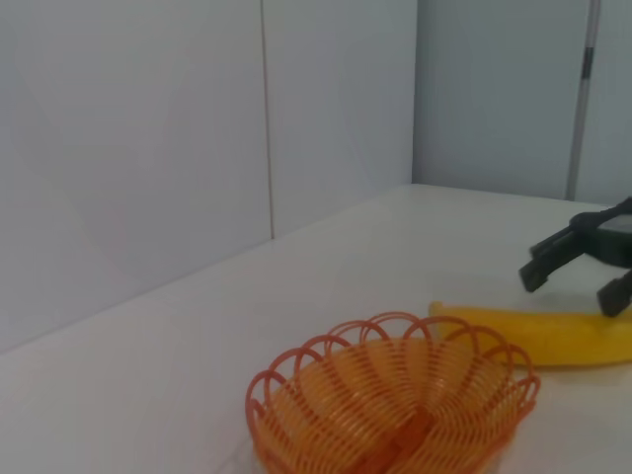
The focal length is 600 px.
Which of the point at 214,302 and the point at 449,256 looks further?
the point at 449,256

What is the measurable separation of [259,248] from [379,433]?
391 millimetres

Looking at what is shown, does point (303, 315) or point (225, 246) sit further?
point (225, 246)

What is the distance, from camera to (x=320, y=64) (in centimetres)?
73.9

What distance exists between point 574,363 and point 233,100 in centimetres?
40.4

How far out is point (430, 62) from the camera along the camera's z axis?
0.955 metres

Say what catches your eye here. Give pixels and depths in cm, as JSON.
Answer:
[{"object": "basket", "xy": [393, 409], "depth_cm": 35.2}, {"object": "banana", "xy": [538, 336], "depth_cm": 41.8}]

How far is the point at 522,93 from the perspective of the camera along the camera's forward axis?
890mm

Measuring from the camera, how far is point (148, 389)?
1.365 ft

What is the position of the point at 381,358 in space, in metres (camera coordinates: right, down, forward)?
(0.045, 0.075, 0.379)

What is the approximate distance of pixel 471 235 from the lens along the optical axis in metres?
0.727

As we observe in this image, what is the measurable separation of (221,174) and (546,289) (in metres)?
0.340

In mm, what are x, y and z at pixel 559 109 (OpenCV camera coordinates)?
(357, -187, 868)

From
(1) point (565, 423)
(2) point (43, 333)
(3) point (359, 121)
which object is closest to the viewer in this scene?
(1) point (565, 423)

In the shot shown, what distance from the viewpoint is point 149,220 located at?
0.564 m

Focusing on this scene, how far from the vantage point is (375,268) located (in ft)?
2.062

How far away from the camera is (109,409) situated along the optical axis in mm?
395

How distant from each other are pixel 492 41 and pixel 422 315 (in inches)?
21.48
